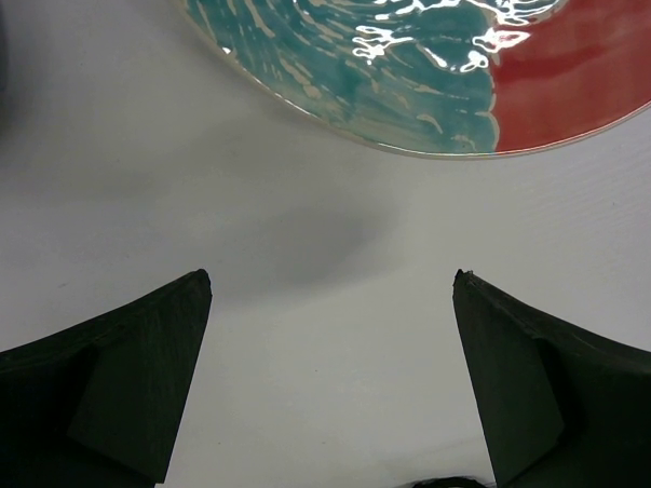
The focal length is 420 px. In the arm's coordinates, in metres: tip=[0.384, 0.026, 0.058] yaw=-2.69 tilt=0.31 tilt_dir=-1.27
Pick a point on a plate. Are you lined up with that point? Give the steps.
Plate: pixel (421, 62)
Going straight down, the gripper lands at: (328, 212)
Offset right in the image ≈ 0.033 m
Offset up in the image ≈ 0.067 m
Image right, in the arm's axes = (cos(yaw), sin(yaw)) = (cos(-2.69), sin(-2.69)) = (-0.900, -0.436)
Image up, in the arm's axes = (-sin(yaw), cos(yaw)) = (0.436, -0.900)
Move = offset right · image right + offset up · image up = 0.033 · (-0.900, -0.436) + 0.067 · (0.436, -0.900) = (0.000, -0.075) m
New position = tip + move = (0.384, 0.026) + (0.000, -0.075) = (0.384, -0.049) m
Distance to move = √(0.000² + (-0.075)²) = 0.075 m
Lined up (within 0.02 m)? 0.075 ≥ 0.02, so no
